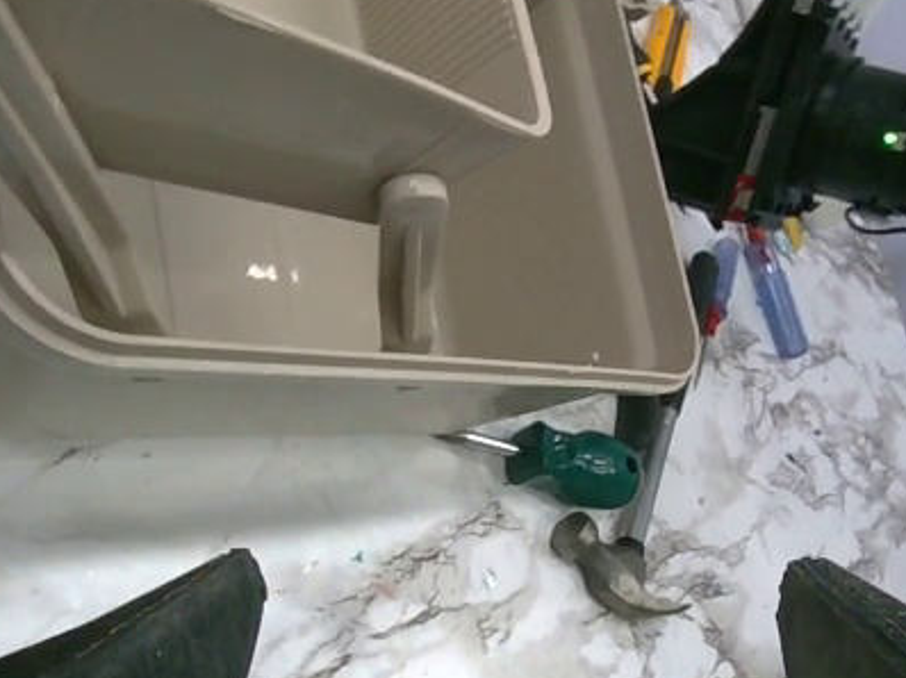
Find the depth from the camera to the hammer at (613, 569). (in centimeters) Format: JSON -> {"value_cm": 39.0}
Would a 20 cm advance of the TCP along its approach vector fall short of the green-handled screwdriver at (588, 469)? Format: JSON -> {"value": false}
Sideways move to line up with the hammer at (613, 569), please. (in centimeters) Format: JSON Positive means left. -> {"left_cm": -2.9}
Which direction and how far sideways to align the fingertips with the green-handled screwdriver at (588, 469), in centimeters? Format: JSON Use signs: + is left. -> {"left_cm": -1.8}
